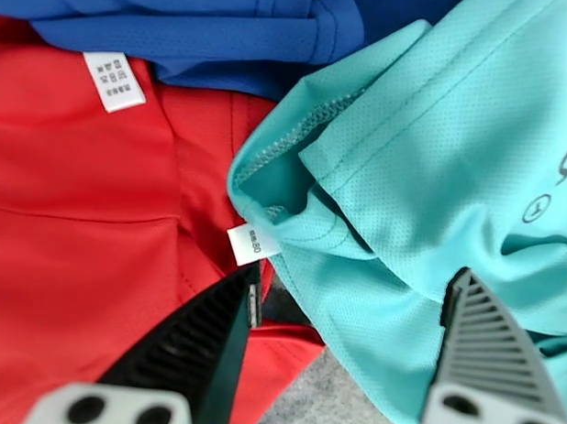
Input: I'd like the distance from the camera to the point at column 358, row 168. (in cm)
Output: ~13.5 cm
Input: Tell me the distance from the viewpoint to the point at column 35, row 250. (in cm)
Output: ~13.2 cm
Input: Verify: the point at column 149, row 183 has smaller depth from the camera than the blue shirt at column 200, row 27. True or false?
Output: False
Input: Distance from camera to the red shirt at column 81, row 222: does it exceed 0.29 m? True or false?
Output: False
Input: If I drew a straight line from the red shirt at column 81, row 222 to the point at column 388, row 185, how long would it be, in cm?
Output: ~10.1 cm
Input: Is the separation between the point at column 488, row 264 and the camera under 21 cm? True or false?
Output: True
